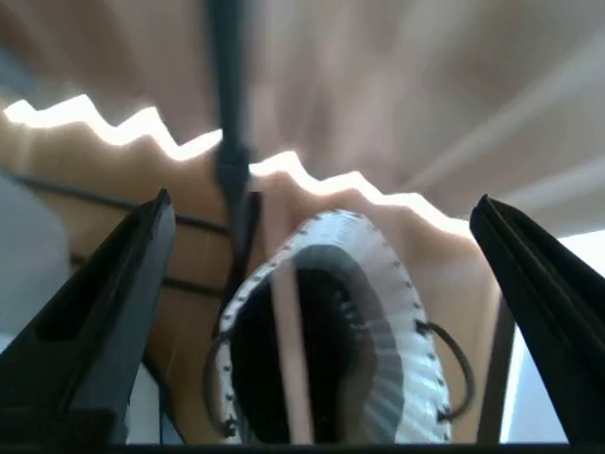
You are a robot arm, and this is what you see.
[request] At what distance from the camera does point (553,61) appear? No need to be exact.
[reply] around 0.50 m
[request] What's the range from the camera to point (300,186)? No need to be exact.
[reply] around 1.09 m
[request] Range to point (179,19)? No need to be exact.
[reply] around 0.52 m
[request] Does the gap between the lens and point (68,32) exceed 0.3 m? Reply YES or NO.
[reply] YES
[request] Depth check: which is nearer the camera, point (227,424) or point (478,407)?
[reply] point (227,424)
